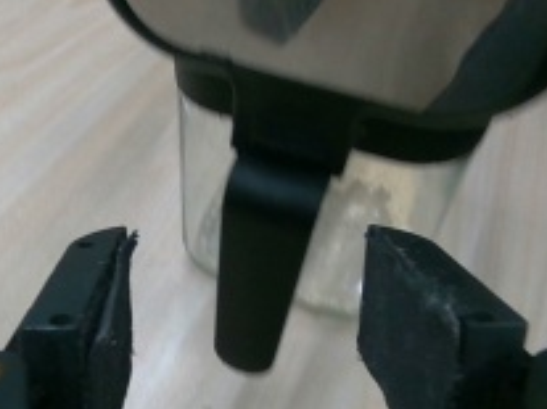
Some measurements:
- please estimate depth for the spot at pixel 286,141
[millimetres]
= 110
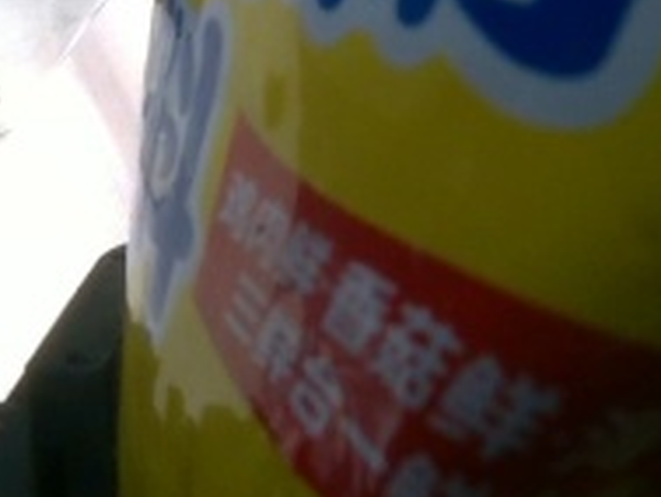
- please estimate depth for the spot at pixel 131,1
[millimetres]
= 275
